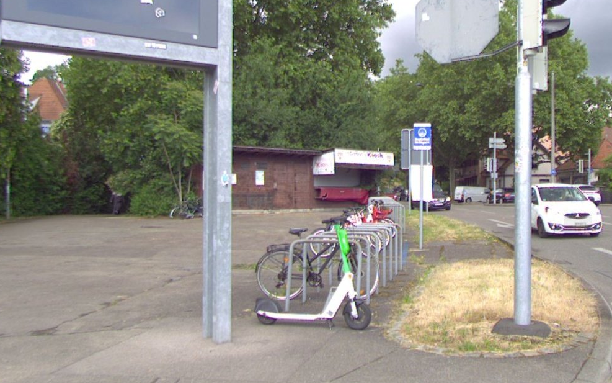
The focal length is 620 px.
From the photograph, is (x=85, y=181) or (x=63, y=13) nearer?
(x=63, y=13)

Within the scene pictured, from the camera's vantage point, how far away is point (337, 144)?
103ft

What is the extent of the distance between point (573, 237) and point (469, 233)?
9.70ft

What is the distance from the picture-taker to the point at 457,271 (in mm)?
10164

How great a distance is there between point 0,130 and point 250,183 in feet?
32.6

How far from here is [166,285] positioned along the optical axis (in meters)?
9.75

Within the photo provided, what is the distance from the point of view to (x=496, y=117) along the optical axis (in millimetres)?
55857

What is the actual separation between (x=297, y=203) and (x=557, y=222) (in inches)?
546

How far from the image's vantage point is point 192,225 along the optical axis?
21.7 meters

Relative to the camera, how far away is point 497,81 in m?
53.6

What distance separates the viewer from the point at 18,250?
48.9ft

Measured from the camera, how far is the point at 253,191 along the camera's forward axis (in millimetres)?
27007

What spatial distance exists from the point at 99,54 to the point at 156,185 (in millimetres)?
20328

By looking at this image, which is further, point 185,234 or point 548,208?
point 185,234

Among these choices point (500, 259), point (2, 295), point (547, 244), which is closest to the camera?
point (2, 295)

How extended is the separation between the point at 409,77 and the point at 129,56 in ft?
237

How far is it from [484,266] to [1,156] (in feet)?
64.6

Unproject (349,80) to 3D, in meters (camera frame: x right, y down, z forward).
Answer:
(2.38, -5.83, 33.27)

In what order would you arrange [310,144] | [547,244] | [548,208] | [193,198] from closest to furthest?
[547,244]
[548,208]
[193,198]
[310,144]

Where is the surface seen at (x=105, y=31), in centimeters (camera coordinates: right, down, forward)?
(-170, -131, 528)

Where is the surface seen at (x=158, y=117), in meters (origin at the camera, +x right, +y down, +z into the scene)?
(-5.72, -2.79, 24.18)

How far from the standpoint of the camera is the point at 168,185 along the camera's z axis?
2511 cm
